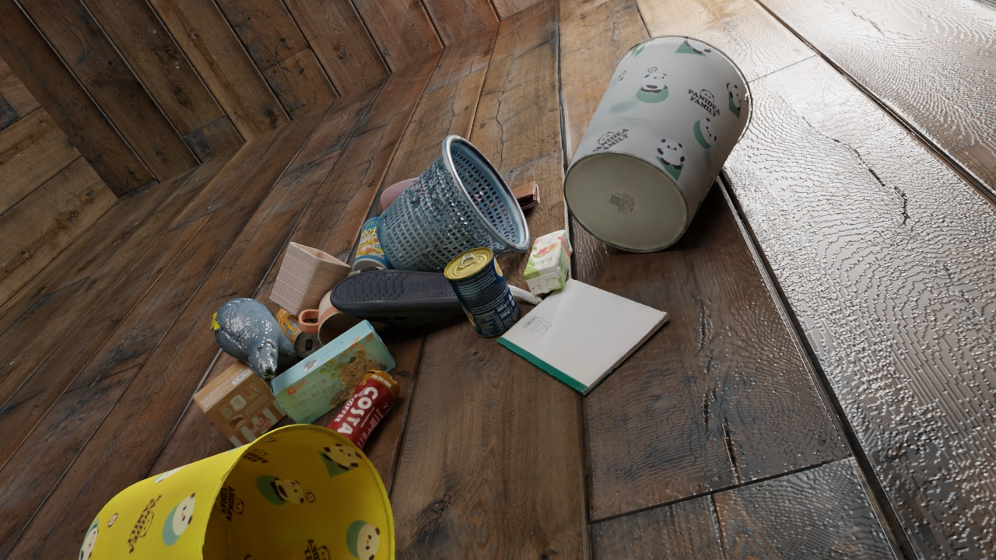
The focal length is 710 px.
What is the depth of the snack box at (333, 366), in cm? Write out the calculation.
Endpoints: (281, 407), (383, 341)
True size ≈ 18.3 cm
Size in the image = √((383 - 281)² + (407 - 341)²) = 121 px
Depth = focal length · true size / size in the image = 710 · 18.3 / 121 = 107.4 cm
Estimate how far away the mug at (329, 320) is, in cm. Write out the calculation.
Endpoints: (298, 323), (360, 320)
True size ≈ 10.5 cm
Size in the image = √((360 - 298)² + (323 - 320)²) = 62 px
Depth = focal length · true size / size in the image = 710 · 10.5 / 62 = 120.2 cm
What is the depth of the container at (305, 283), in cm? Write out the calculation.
Endpoints: (318, 249), (295, 315)
True size ≈ 12.4 cm
Size in the image = √((318 - 295)² + (315 - 249)²) = 70 px
Depth = focal length · true size / size in the image = 710 · 12.4 / 70 = 125.8 cm
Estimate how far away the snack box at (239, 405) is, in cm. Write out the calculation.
Endpoints: (218, 376), (266, 432)
True size ≈ 11.5 cm
Size in the image = √((266 - 218)² + (432 - 376)²) = 74 px
Depth = focal length · true size / size in the image = 710 · 11.5 / 74 = 110.3 cm
